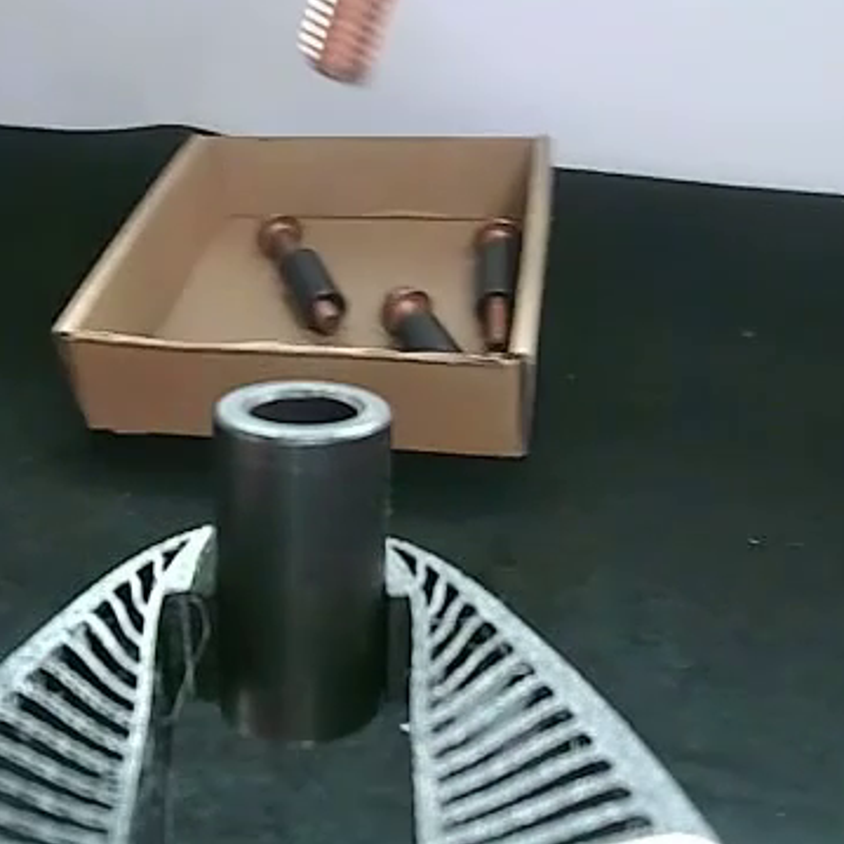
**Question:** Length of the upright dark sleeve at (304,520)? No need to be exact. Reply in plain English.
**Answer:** At full length, the upright dark sleeve at (304,520) measures close to 4 centimetres.

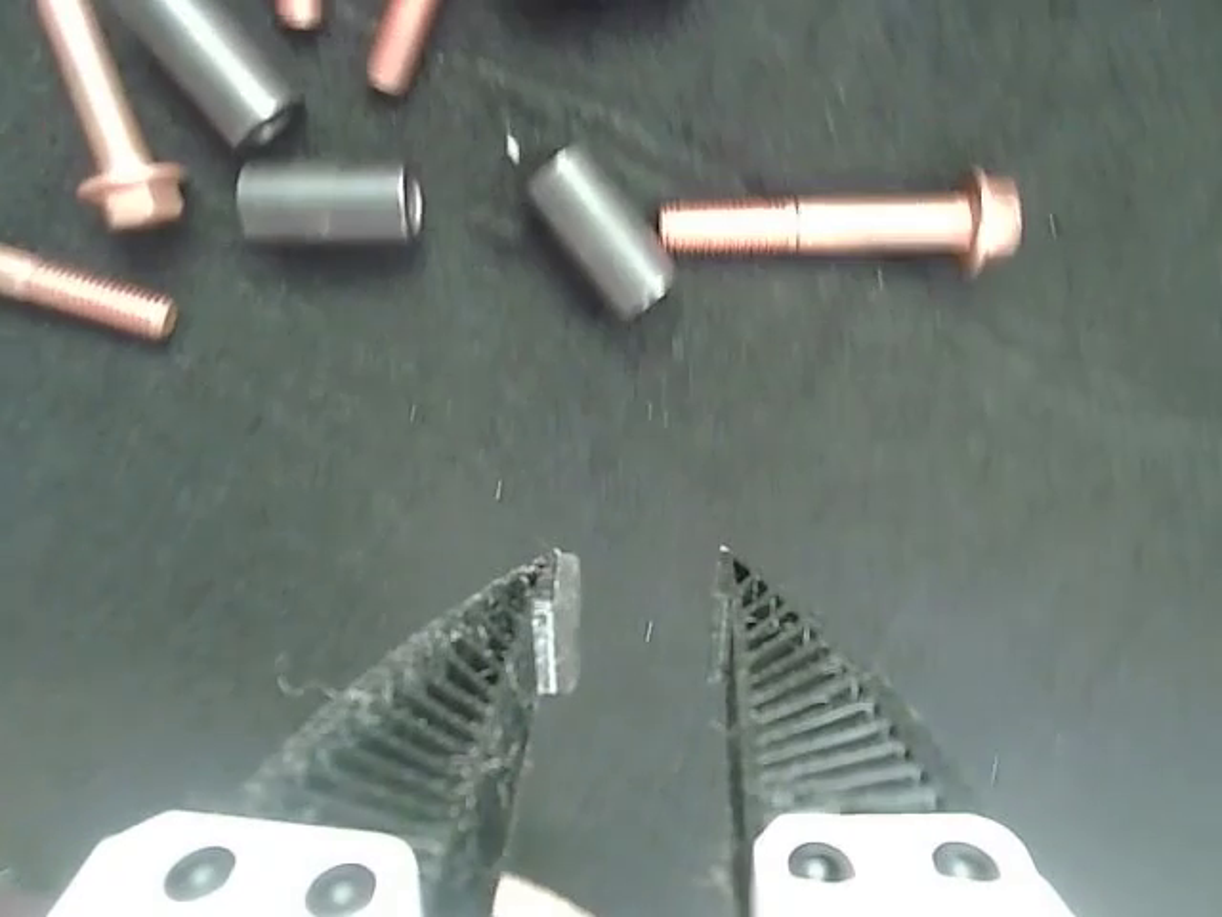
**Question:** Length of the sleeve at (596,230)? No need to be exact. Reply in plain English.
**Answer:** At full length, the sleeve at (596,230) measures close to 4 centimetres.

